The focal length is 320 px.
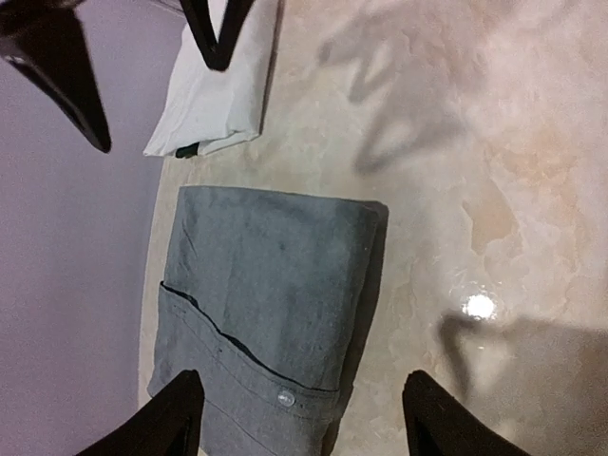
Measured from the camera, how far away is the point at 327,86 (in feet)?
0.876

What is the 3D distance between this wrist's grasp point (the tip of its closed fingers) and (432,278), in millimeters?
118

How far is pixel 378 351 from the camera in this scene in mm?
197

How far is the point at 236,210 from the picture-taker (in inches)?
10.37

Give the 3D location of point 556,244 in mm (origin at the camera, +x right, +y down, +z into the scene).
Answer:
(131, 11, 131)

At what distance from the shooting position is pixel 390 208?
0.208 metres

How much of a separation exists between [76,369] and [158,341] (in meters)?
0.280

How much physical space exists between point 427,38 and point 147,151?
41.3 centimetres

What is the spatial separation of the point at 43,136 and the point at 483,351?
60.7 cm

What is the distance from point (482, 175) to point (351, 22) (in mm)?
190

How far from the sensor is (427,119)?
7.71 inches

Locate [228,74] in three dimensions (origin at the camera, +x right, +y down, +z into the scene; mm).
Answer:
(-83, -167, 333)

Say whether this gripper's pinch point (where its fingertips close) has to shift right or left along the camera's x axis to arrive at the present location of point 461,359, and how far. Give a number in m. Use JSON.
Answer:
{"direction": "right", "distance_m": 0.090}

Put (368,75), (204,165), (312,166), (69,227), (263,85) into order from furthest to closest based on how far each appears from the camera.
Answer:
1. (69,227)
2. (204,165)
3. (263,85)
4. (312,166)
5. (368,75)

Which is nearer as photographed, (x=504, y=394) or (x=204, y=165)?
(x=504, y=394)

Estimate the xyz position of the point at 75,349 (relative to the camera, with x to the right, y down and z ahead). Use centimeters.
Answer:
(-40.1, 22.4, 44.8)

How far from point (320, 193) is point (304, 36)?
0.178 m

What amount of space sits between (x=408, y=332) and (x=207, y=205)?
21.4cm

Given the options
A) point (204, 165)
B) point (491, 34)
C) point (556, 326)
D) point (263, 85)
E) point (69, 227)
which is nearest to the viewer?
point (556, 326)

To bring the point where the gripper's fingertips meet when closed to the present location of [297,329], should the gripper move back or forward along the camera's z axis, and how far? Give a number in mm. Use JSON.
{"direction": "forward", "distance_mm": 110}

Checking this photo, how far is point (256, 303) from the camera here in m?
0.229

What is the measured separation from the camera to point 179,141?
0.392m

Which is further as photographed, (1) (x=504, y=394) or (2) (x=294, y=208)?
(2) (x=294, y=208)

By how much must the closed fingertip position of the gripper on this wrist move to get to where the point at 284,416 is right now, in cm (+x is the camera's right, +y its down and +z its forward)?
(-1.2, 8.0, 10.2)

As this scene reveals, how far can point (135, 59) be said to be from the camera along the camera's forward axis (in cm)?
48.7

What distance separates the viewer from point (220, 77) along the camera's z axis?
1.118 ft

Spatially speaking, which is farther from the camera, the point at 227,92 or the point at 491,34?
the point at 227,92
